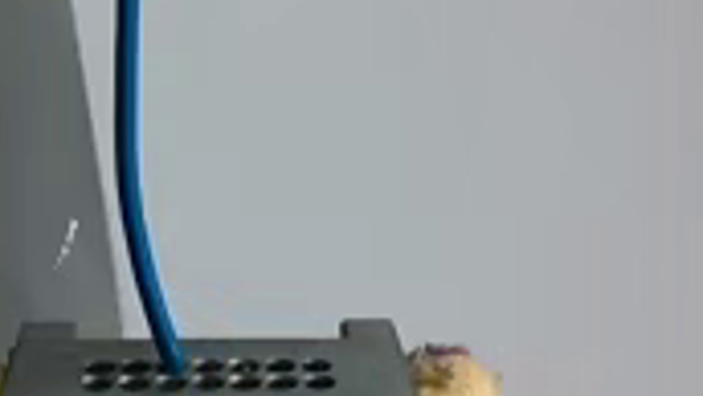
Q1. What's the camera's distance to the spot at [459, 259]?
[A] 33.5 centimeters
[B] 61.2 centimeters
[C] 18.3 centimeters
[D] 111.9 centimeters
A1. D

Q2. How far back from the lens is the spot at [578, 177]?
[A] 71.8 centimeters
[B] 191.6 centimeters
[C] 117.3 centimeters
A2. C

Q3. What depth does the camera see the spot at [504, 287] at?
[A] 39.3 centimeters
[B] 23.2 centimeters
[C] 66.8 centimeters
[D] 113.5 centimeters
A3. D

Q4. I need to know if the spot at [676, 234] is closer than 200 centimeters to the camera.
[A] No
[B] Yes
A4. B

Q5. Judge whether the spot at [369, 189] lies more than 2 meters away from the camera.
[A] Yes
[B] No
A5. B

